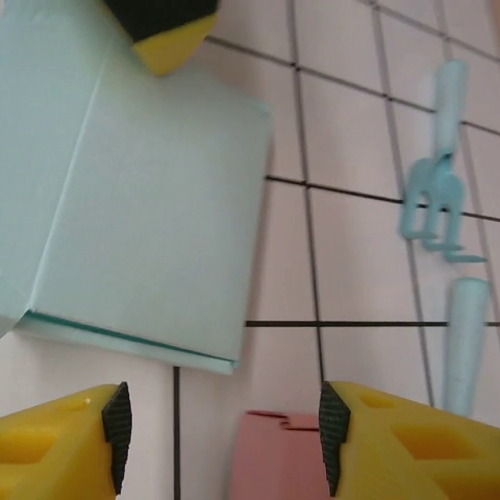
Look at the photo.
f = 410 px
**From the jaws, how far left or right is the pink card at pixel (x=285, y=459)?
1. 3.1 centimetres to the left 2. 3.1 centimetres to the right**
2.

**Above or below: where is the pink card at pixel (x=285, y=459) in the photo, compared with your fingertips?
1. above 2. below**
2.

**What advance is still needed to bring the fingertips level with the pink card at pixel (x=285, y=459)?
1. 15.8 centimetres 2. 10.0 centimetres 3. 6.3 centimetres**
3.

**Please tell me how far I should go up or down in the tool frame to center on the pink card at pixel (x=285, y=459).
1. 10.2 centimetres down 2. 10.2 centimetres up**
1.

